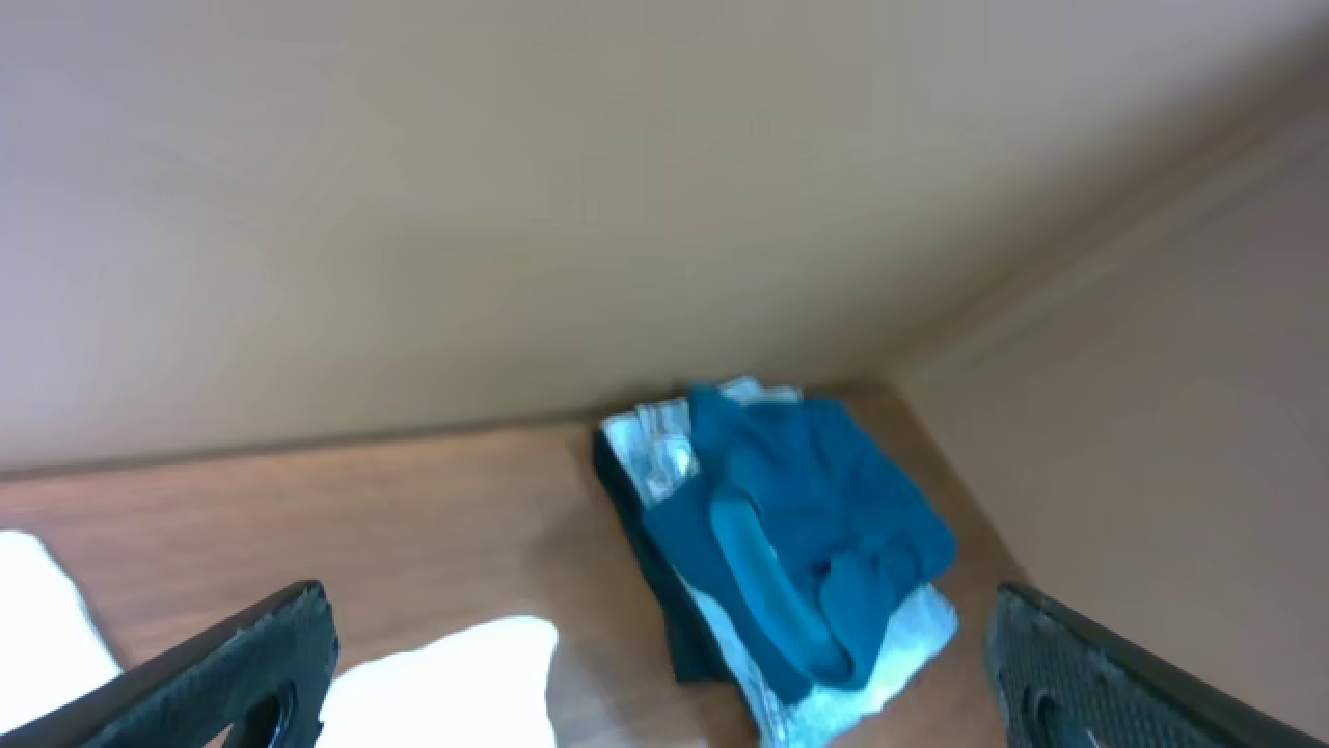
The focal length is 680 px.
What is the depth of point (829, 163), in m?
0.408
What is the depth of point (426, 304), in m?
0.369
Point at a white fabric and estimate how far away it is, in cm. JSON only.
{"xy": [648, 433], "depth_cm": 55.8}
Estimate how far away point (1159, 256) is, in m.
0.662
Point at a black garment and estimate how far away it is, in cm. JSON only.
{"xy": [694, 651], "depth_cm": 48.6}
